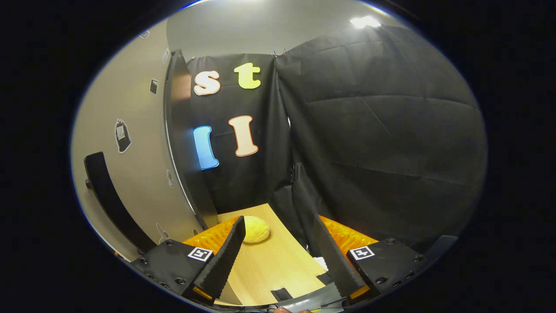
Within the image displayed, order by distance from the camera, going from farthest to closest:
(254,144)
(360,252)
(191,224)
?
(254,144) > (191,224) > (360,252)

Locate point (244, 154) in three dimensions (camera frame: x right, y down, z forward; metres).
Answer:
(-0.241, -0.020, 0.984)

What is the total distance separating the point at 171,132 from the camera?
28.3 cm

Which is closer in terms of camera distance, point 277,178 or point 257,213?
point 257,213

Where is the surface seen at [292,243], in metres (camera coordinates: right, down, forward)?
(0.069, 0.463, 0.537)

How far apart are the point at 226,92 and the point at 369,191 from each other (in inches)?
43.75

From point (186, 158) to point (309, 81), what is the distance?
30.69 inches

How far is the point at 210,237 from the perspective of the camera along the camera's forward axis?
91mm

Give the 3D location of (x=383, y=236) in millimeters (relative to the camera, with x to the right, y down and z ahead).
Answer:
(530, 448, 434)

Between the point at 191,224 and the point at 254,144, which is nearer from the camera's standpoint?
the point at 191,224

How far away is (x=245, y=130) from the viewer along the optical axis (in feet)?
3.163

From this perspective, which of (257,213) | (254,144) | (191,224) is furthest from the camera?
(254,144)

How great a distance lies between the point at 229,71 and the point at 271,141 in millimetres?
715

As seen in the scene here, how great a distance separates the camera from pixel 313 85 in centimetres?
69.9

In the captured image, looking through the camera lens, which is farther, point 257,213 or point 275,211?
point 275,211

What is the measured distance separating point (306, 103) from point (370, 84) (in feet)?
1.351

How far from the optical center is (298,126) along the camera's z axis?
0.873m

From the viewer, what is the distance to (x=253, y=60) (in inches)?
35.44

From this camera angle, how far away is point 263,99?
3.225ft

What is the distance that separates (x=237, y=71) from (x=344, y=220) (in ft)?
4.501

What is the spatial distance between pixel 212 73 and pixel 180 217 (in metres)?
1.042

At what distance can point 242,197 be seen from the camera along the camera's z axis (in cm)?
102.0

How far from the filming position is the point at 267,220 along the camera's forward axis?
2.491 feet
